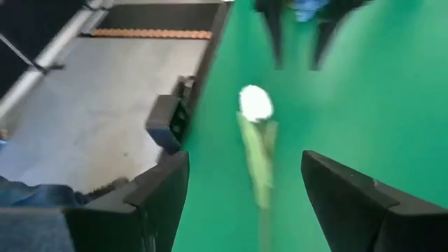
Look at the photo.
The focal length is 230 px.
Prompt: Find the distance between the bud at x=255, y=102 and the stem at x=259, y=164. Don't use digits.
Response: Seven centimetres.

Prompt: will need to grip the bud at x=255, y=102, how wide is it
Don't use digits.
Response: Four centimetres.

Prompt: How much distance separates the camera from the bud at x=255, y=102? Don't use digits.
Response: Twenty-seven centimetres.

